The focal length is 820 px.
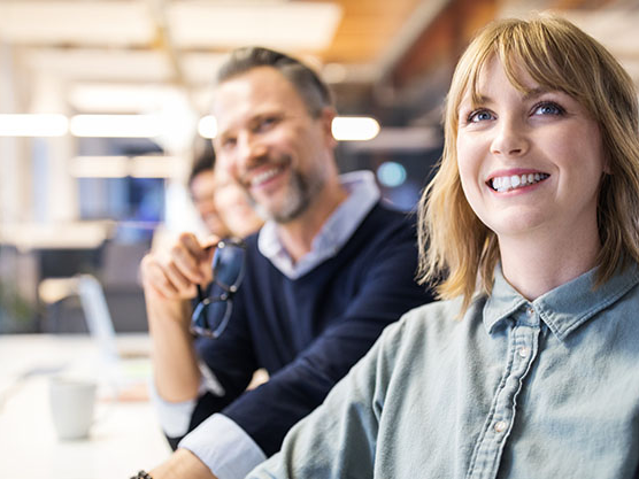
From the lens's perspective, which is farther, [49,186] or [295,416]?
[49,186]

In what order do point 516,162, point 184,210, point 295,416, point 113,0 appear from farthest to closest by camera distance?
point 184,210 > point 113,0 > point 295,416 > point 516,162

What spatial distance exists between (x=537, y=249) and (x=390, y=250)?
59 centimetres

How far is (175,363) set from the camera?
1652mm

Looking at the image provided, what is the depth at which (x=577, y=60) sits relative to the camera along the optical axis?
1019mm

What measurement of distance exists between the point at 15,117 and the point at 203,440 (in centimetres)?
947

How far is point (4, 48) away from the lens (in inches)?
405

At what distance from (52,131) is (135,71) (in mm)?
1296

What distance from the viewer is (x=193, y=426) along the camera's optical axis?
165cm

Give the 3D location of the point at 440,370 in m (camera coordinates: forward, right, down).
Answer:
(1.10, 0.16, 0.18)

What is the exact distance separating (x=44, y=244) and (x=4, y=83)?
2.95 metres

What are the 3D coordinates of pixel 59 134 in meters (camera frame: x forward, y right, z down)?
(11.91, -3.70, -1.49)

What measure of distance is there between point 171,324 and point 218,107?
1.56ft

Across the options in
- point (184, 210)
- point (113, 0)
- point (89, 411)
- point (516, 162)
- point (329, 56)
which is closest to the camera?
point (516, 162)

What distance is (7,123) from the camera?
1001cm

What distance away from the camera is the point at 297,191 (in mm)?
1752

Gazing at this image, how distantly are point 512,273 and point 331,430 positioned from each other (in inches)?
13.3

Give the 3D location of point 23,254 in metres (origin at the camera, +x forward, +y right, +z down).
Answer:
(7.73, -2.72, 0.14)

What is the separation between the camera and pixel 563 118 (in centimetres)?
101

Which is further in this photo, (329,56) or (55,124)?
(329,56)

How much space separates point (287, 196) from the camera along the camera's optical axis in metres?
1.75

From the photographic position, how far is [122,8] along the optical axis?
24.5 ft

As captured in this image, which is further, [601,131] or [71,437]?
[71,437]
